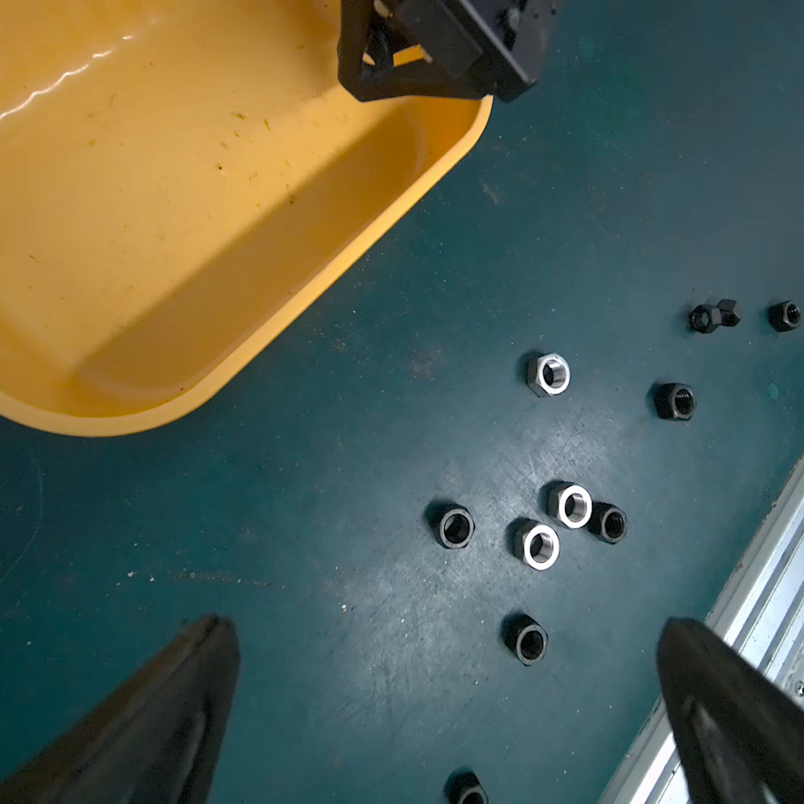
Say someone nudges the black nut at pixel (784, 313) straight away from the middle of the picture. Would it slide right or left?
right
With the photo rotated by two full turns, is the black nut at pixel (784, 313) to the right or left of the silver nut at pixel (547, 370)?
right
